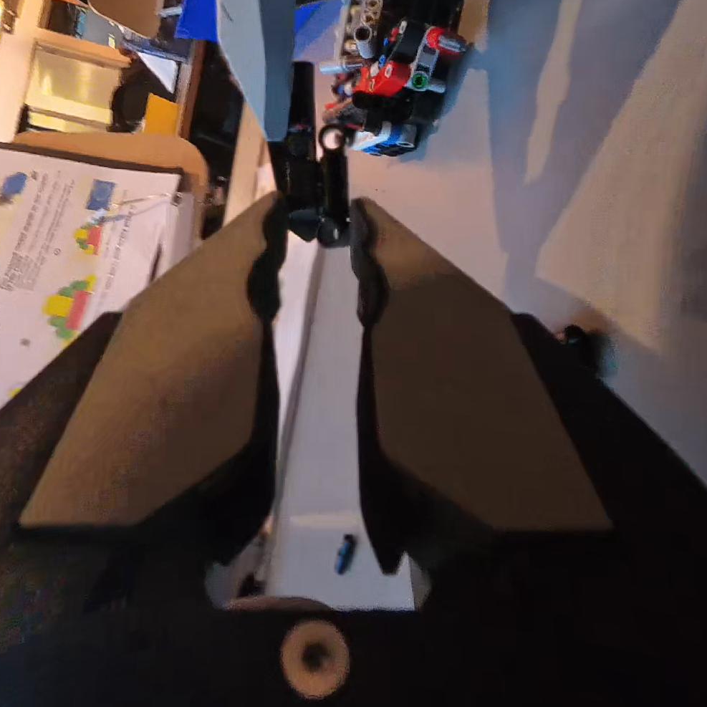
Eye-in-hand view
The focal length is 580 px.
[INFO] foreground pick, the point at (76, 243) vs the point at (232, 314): point at (232, 314)
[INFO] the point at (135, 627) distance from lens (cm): 5.6
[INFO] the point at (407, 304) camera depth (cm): 9.7
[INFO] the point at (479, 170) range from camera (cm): 19.5
